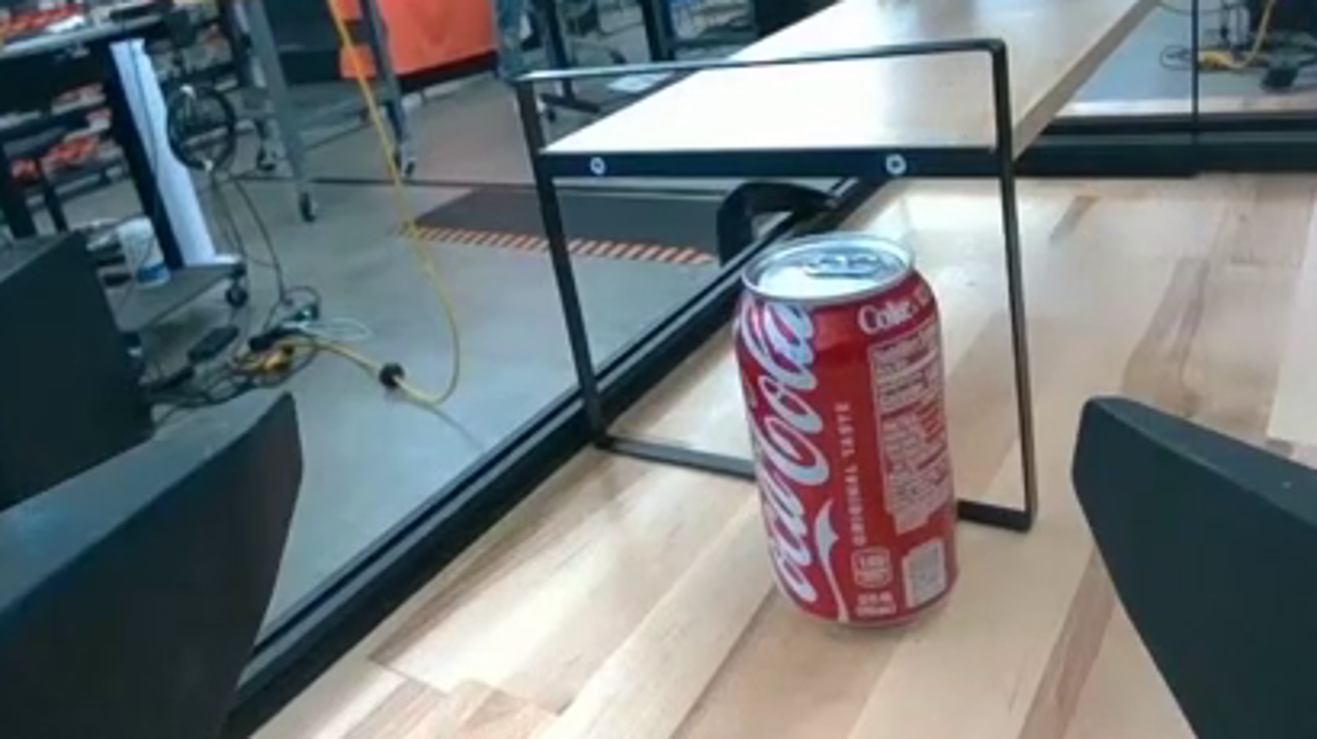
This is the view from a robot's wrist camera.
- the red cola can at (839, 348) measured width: 6 cm
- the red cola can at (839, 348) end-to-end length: 13 cm
